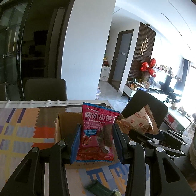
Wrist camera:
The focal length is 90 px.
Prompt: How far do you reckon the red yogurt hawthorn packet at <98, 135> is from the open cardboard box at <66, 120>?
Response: 0.225 m.

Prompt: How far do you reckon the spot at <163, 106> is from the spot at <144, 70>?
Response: 2.083 m.

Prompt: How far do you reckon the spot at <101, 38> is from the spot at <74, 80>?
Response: 0.748 m.

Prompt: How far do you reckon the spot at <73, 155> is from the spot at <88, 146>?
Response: 0.037 m.

